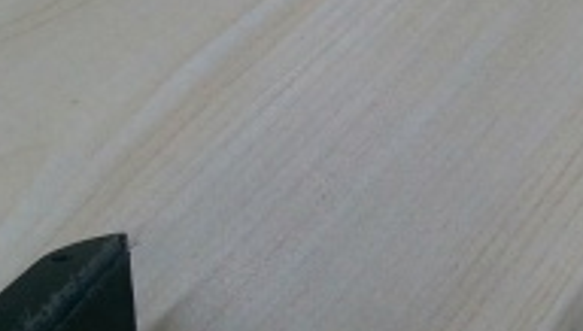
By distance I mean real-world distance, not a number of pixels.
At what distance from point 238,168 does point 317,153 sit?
1.5 cm

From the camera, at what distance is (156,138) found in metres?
0.127

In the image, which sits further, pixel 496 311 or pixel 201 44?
pixel 201 44

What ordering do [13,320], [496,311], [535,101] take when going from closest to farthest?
[13,320] < [496,311] < [535,101]

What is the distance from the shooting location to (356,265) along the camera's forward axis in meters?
0.110

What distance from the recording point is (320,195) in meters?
0.118

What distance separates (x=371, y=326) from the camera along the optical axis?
0.104 meters

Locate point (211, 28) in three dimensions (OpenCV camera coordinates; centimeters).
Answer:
(-1.6, -2.8, 14.2)

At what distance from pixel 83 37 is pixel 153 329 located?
0.219ft

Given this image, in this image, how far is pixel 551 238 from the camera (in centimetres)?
11.1

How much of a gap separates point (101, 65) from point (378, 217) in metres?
0.065

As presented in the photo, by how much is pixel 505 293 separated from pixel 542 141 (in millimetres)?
33

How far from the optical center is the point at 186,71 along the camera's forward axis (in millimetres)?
136

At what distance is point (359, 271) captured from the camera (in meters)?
0.110

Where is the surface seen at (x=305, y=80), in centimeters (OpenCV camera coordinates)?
(0.3, -1.7, 13.3)

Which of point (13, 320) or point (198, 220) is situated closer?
point (13, 320)

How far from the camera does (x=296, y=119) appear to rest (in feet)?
0.420

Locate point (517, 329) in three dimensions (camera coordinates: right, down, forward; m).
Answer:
(0.037, 0.026, 0.103)

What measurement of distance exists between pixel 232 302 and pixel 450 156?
0.048 meters

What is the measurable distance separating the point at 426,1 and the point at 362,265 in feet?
0.210

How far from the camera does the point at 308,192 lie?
119 millimetres

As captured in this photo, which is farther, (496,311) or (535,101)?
(535,101)

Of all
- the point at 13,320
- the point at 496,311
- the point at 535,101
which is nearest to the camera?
the point at 13,320
